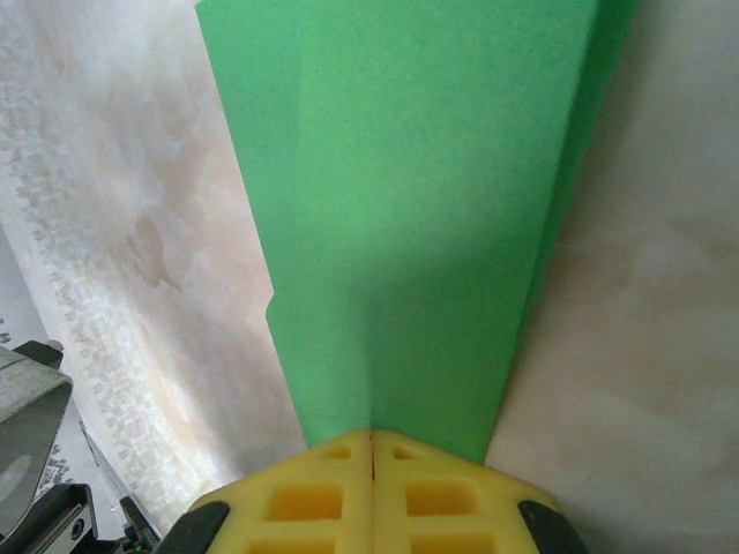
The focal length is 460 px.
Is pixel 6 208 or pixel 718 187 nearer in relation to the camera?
pixel 718 187

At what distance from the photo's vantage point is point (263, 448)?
0.14 meters

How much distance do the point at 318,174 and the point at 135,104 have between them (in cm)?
8.4

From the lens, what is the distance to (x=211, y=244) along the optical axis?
0.397ft

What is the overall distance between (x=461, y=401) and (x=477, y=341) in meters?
0.01

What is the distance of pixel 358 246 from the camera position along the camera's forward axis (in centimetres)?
7.5

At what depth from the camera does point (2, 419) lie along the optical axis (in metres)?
0.08

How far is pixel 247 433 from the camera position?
5.91 inches

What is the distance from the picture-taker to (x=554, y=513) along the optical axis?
0.06 metres

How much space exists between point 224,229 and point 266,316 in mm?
25

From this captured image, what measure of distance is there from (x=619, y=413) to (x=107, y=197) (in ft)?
0.62

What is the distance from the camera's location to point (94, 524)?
149 millimetres

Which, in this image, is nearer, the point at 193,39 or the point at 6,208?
the point at 193,39

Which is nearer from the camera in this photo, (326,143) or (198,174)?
(326,143)

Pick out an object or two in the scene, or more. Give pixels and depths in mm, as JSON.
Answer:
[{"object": "paper plane", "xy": [404, 231], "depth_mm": 67}]

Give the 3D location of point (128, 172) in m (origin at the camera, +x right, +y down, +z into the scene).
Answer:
(-0.081, -0.037, 0.151)

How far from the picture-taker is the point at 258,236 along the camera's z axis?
0.334ft

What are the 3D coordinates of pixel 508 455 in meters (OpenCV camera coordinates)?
(0.021, 0.026, 0.069)
